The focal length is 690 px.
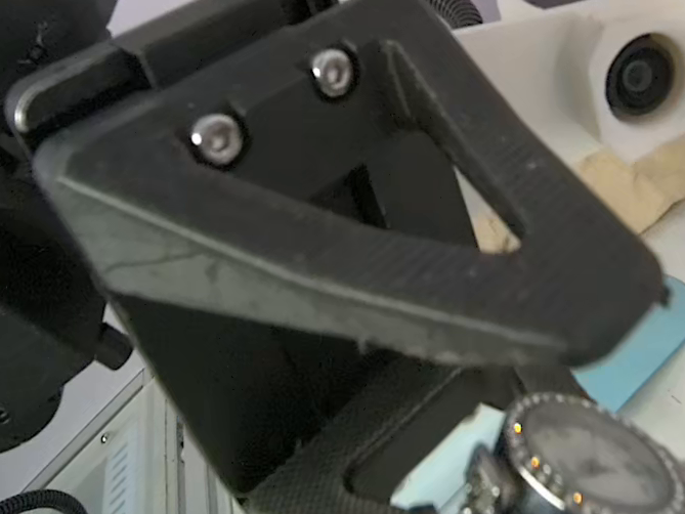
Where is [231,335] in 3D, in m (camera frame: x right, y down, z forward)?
(-0.018, 0.012, 0.130)

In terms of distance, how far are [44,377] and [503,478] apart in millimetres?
161

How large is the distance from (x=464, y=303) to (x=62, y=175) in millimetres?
60

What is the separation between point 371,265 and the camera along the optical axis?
0.268 feet

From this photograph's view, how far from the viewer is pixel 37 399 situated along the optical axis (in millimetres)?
221

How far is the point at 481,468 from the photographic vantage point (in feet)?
0.31

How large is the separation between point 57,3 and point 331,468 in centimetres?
12.1

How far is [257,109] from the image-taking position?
0.11 m

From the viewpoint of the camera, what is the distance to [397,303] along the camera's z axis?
77 mm

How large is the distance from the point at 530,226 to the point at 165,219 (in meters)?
0.05

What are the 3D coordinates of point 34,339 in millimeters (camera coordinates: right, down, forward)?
(-80, 18, 207)

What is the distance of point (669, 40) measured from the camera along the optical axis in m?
0.15

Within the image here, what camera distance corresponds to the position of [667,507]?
85 millimetres

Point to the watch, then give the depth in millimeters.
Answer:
(594, 474), 87 millimeters

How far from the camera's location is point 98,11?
0.598ft
